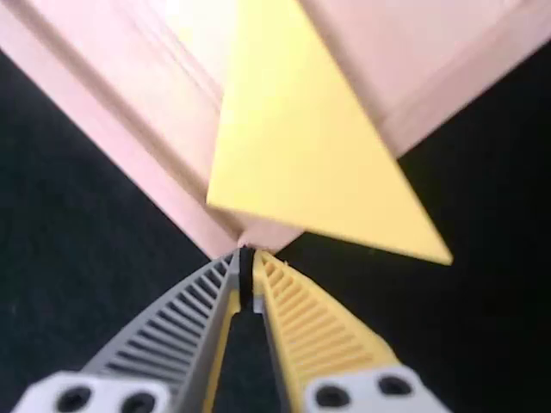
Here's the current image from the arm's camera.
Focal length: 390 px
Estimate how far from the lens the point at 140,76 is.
0.111 m
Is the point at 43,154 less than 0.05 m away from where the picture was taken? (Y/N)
N
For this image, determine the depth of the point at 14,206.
0.124 m
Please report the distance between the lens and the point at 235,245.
0.120 m
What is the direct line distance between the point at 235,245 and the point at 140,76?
0.056 m
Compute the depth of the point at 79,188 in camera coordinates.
0.122 m
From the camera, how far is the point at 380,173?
0.104 m
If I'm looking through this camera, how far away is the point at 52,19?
0.108 m
